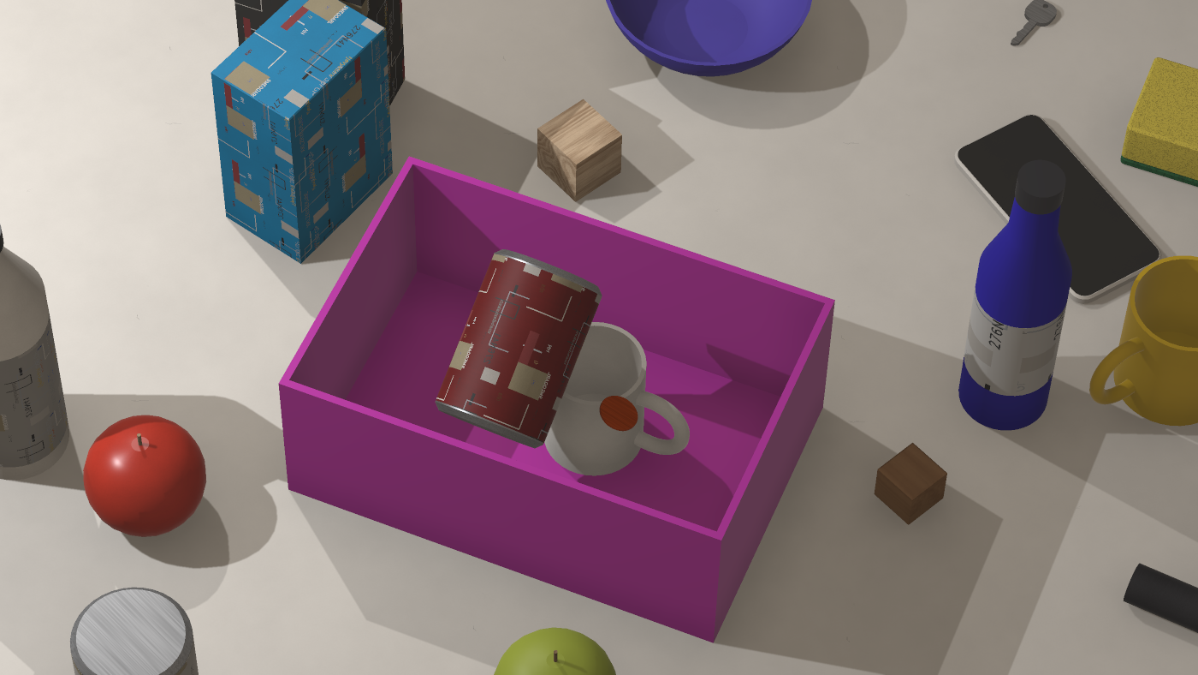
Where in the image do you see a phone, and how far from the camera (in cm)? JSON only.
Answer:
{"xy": [1085, 206], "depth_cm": 258.2}

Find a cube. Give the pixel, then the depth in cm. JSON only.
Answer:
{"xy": [579, 150], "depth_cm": 256.2}

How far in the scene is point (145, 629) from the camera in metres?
2.25

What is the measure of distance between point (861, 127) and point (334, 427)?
49.1 cm

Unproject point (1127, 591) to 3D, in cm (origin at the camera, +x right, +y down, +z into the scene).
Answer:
(33.8, 16.2, 238.3)

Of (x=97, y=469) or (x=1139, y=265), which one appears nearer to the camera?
(x=97, y=469)

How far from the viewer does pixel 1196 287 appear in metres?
2.48

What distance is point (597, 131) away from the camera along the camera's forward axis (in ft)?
8.44

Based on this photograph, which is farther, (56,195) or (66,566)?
(56,195)

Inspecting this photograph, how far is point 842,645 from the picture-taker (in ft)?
7.80

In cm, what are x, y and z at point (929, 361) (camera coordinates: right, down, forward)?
(22.3, 1.6, 251.2)

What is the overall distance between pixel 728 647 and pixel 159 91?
603mm

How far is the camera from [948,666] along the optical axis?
2371 millimetres

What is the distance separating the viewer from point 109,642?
2.24m

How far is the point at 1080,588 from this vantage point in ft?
7.90

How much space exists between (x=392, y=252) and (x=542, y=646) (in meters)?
0.32

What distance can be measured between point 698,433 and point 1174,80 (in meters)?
0.44

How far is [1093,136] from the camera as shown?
8.628ft
